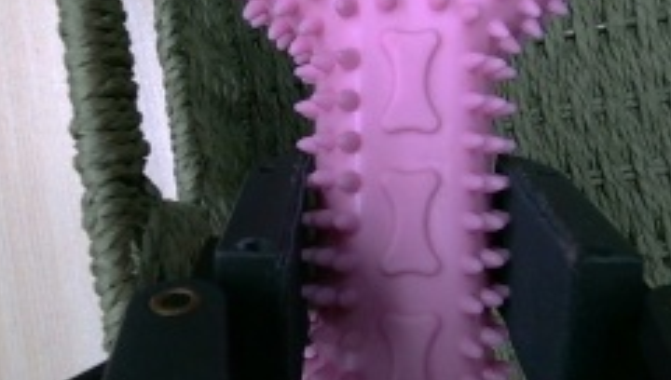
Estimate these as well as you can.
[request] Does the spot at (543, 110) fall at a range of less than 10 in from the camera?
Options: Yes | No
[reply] Yes
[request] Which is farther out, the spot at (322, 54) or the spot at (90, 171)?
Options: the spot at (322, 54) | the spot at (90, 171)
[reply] the spot at (90, 171)
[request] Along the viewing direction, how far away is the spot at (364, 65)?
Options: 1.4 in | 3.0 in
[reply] 3.0 in
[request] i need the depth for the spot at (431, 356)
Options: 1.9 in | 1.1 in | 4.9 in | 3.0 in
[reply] 3.0 in
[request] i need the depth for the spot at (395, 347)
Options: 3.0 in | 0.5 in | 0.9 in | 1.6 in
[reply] 3.0 in
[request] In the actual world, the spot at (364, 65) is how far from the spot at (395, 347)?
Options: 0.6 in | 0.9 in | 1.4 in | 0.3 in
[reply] 1.4 in
